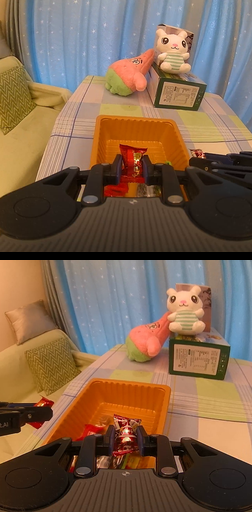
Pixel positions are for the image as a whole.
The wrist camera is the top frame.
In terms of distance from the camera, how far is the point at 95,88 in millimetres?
612

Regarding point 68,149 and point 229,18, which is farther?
point 229,18

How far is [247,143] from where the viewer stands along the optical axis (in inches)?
17.19

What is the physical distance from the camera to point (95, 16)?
0.667m

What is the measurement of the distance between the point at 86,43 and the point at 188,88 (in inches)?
28.13

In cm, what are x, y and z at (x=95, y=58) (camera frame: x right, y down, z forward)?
(-20.5, -43.5, 85.5)

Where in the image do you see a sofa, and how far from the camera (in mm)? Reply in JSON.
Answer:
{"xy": [11, 147], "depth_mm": 686}

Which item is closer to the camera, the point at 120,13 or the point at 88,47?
the point at 120,13

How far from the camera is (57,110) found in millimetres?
1008

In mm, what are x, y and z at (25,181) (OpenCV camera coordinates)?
(-546, 297, 598)

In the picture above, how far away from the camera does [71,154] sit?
1.139 ft

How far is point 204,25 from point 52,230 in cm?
89.7

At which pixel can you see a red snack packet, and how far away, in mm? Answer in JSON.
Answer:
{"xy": [133, 158], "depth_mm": 148}

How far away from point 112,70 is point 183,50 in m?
0.288

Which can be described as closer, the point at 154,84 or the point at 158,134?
the point at 158,134

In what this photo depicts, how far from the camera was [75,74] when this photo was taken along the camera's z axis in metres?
1.005

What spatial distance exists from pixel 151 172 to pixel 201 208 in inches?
2.09

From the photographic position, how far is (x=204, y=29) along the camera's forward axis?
0.576m

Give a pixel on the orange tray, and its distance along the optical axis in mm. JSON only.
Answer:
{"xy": [137, 121], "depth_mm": 378}

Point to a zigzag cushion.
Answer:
(7,97)

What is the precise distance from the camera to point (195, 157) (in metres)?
0.199
